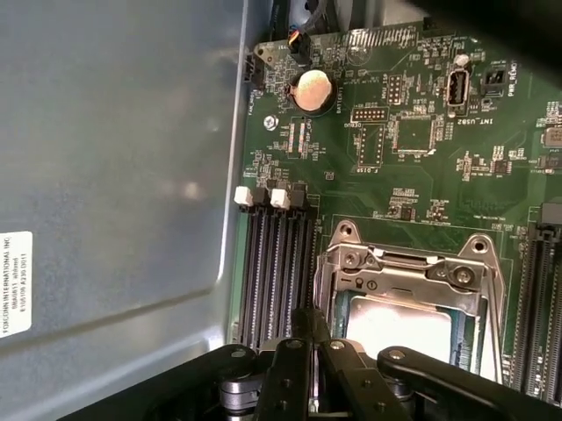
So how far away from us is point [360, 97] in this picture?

The depth is 16.1 cm.

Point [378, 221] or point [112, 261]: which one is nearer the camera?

That's point [112, 261].

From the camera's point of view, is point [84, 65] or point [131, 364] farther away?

Point [131, 364] is deeper.

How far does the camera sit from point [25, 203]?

The depth is 9.9 cm.

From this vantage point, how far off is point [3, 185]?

The depth is 9.4 cm.

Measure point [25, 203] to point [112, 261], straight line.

Close to 3.7 cm.

